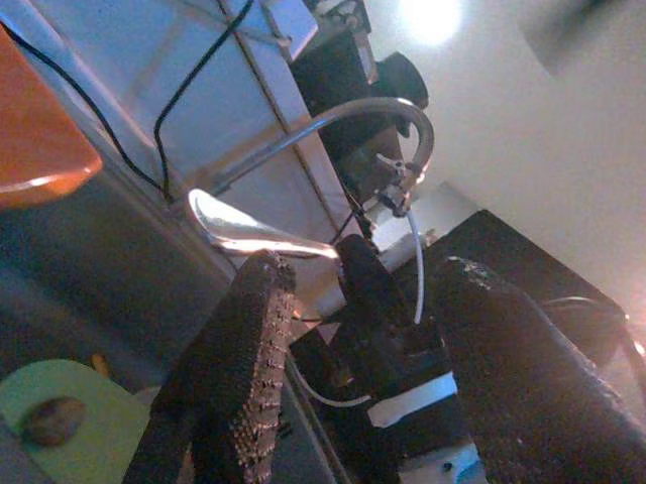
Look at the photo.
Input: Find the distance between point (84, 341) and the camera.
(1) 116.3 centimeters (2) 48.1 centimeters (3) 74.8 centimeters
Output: 2
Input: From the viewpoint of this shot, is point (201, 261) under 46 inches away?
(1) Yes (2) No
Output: 1
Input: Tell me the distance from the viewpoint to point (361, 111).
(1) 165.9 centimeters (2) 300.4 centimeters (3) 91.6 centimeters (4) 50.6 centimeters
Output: 4
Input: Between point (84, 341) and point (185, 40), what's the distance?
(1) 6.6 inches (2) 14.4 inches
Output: 2
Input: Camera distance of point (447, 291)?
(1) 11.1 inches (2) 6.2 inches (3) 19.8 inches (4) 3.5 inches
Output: 4
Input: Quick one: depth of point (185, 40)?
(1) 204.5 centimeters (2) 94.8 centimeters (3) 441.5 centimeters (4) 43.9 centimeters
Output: 4
